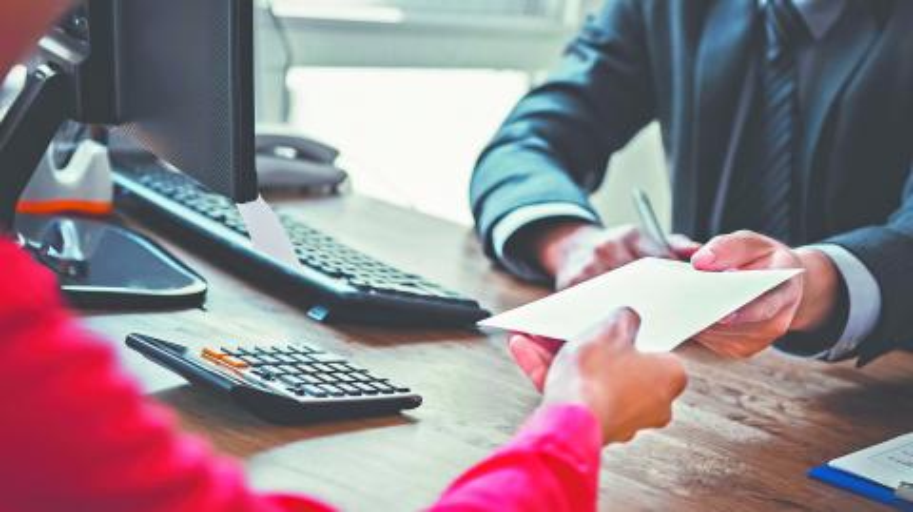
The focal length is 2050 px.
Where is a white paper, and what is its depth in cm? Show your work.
Pixel: (651, 297)
Edge pixels: (480, 324), (799, 271)
Size in the image = √((799 - 480)² + (324 - 271)²) = 323 px
Actual size ≈ 22.1 cm
Distance from the camera = focal length × actual size / size in the image = 2050 × 22.1 / 323 = 140.3 cm
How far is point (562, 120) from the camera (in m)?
2.03
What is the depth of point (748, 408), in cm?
149.0
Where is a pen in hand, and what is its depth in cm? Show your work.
Pixel: (653, 223)
Edge pixels: (634, 189), (672, 257)
Size in the image = √((672 - 634)² + (257 - 189)²) = 78 px
Actual size ≈ 6.8 cm
Distance from the camera = focal length × actual size / size in the image = 2050 × 6.8 / 78 = 178.7 cm
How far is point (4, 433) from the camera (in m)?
0.98
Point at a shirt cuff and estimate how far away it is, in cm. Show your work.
Pixel: (856, 301)
Edge pixels: (849, 252), (854, 351)
Size in the image = √((854 - 849)² + (351 - 252)²) = 99 px
Actual size ≈ 7.8 cm
Distance from the camera = focal length × actual size / size in the image = 2050 × 7.8 / 99 = 161.5 cm
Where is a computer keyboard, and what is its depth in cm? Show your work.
Pixel: (316, 252)
Edge pixels: (115, 179), (468, 324)
Size in the image = √((468 - 115)² + (324 - 179)²) = 382 px
Actual size ≈ 30.5 cm
Distance from the camera = focal length × actual size / size in the image = 2050 × 30.5 / 382 = 163.7 cm
